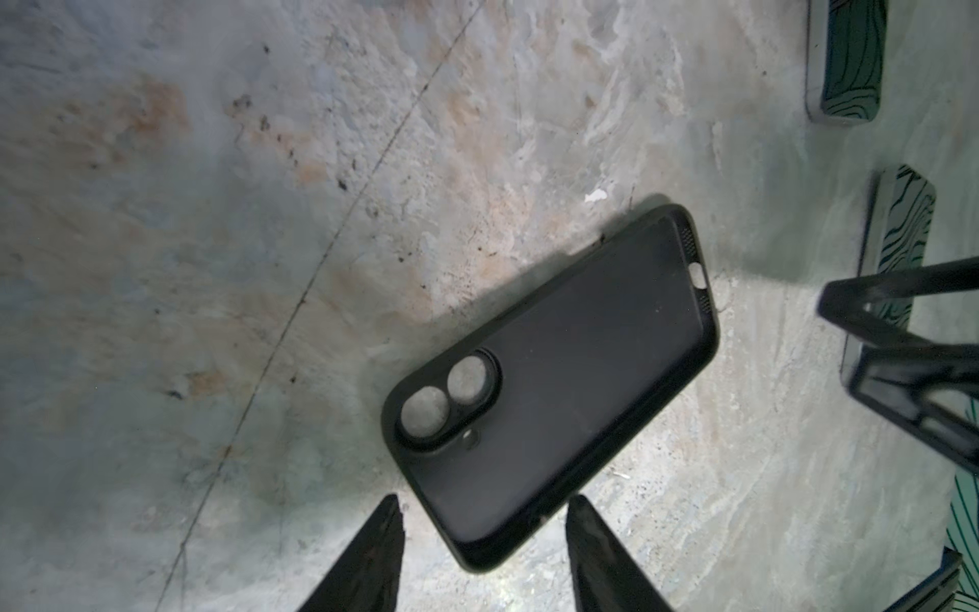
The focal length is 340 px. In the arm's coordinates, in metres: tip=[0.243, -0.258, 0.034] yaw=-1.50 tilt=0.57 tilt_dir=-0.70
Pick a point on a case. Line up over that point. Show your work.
Case: pixel (551, 381)
Going straight down, the gripper lands at: (447, 468)
Offset right in the image ≈ 0.042 m
Offset up in the image ≈ 0.024 m
Image right, in the arm's axes = (cos(yaw), sin(yaw)) = (cos(-1.50), sin(-1.50)) = (0.071, -0.997)
Image up, in the arm's axes = (-sin(yaw), cos(yaw)) = (0.997, 0.071)
Move = offset right * image right + offset up * image up = 0.042 * (0.071, -0.997) + 0.024 * (0.997, 0.071) = (0.027, -0.040) m
Goal = tip + move = (0.243, -0.258) + (0.027, -0.040) = (0.270, -0.298) m
Distance to move = sqrt(0.027^2 + (-0.040)^2) = 0.048 m
Already lined up (within 0.02 m)? 0.048 >= 0.02, so no
